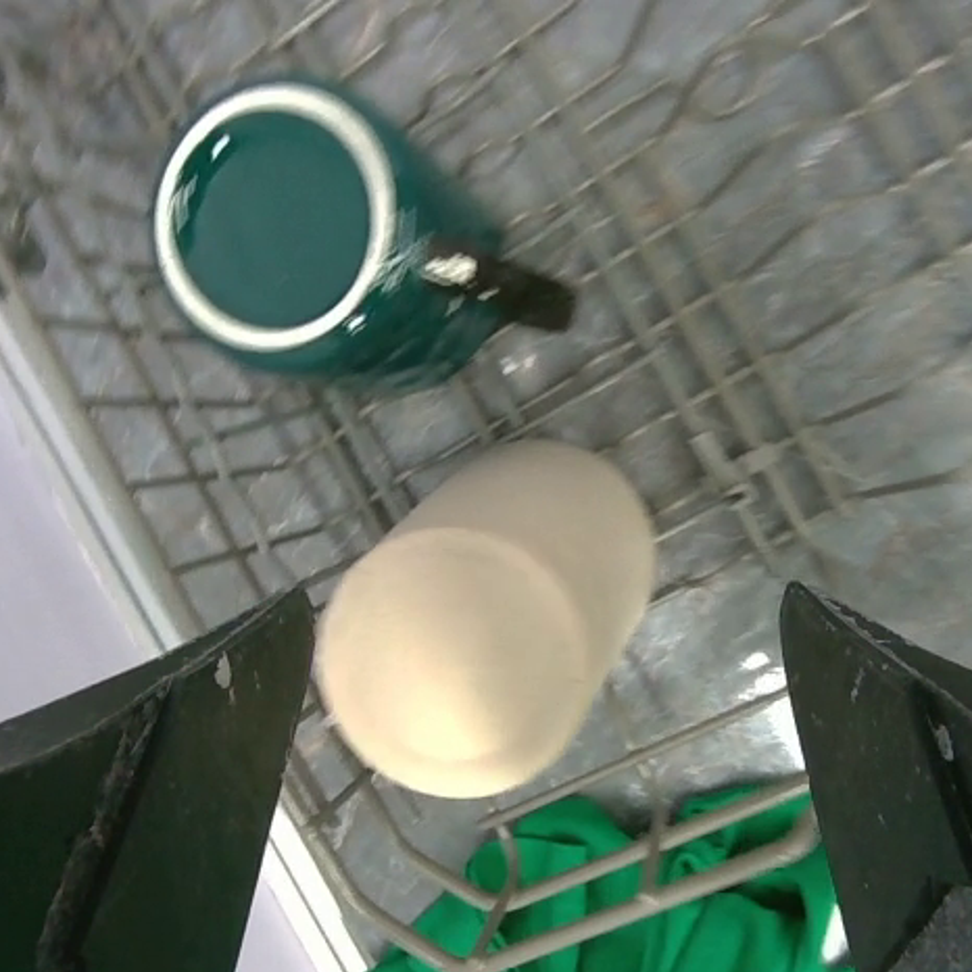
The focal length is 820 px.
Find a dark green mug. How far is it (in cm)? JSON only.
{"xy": [322, 251], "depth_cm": 21.8}
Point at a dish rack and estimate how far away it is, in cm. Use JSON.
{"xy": [883, 245], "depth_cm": 27.7}
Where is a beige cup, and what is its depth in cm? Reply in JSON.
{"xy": [474, 635], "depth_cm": 17.0}
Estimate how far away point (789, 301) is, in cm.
28.5
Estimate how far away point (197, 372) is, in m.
0.339
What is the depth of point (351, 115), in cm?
21.4
